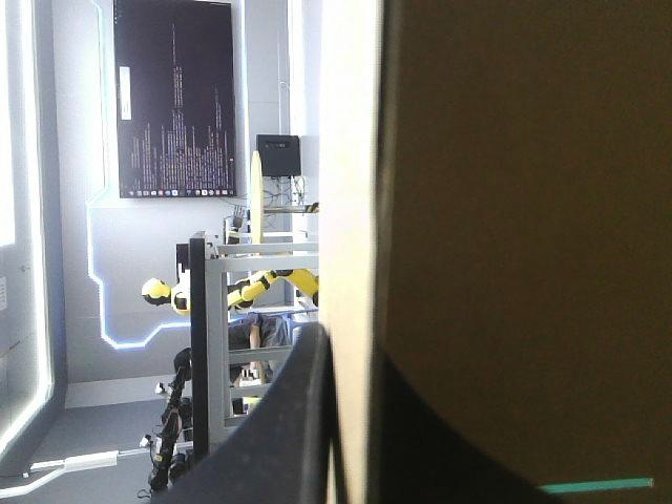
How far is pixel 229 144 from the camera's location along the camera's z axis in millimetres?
4135

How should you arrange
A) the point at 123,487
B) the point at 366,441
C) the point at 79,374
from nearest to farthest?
the point at 366,441 → the point at 123,487 → the point at 79,374

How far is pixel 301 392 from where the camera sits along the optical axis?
86 mm

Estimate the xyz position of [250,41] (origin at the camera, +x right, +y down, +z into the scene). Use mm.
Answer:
(-634, -1443, 4068)

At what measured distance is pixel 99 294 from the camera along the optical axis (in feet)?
13.58

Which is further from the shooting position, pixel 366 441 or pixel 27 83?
pixel 27 83

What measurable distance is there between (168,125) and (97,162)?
2.003 feet

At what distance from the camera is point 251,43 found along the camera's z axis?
4.07 meters

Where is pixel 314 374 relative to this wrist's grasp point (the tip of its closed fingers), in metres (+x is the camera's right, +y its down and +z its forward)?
(-0.005, -0.005, -0.028)

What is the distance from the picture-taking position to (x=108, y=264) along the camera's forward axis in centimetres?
412.0

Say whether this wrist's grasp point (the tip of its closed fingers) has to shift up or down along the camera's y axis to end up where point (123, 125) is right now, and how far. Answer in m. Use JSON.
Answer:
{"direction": "up", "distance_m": 0.794}

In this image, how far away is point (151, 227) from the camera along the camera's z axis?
4.15 metres

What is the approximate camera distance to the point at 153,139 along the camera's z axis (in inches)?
157.75

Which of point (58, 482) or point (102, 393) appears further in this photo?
point (102, 393)

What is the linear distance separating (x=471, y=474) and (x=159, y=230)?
433.4cm

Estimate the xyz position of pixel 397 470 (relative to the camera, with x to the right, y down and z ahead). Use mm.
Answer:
(8, 30, 64)

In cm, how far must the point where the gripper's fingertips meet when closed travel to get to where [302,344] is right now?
1.9

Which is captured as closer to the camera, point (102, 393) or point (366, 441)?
point (366, 441)

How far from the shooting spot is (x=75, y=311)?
4.14 metres

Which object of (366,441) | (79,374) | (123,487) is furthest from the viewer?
(79,374)

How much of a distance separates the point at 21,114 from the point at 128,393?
230.3 cm

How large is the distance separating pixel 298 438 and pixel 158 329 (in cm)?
450.0

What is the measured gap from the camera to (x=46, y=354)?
3939 mm

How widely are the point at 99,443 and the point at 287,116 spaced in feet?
9.31

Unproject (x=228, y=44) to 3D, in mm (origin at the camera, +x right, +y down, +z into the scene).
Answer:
(-799, -1406, 4035)

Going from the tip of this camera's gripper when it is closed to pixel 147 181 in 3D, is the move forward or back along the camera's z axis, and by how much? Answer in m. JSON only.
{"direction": "forward", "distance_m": 3.924}
